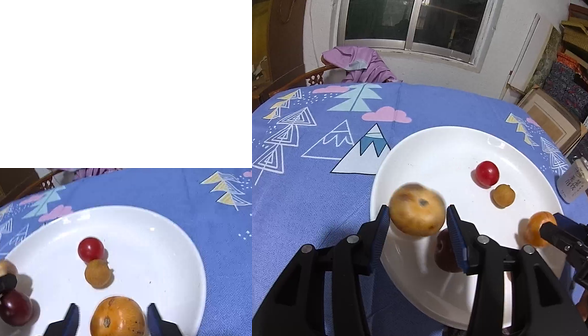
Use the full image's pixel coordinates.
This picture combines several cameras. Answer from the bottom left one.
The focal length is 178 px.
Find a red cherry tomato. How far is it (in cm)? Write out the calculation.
Location: (90, 248)
Opposite edges: (78, 253), (103, 245)
Apparent size = √((103 - 78)² + (253 - 245)²) = 26 px
Real size ≈ 3.1 cm
Distance = focal length · real size / apparent size = 178 · 3.1 / 26 = 21.2 cm
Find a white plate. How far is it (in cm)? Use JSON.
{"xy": [141, 228], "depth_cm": 21.5}
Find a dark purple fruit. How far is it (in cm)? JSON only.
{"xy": [15, 307], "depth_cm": 15.4}
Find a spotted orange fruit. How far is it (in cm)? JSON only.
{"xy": [117, 326], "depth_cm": 11.0}
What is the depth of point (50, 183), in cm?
99.2
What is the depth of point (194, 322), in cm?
11.0
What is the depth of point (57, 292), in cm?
20.0
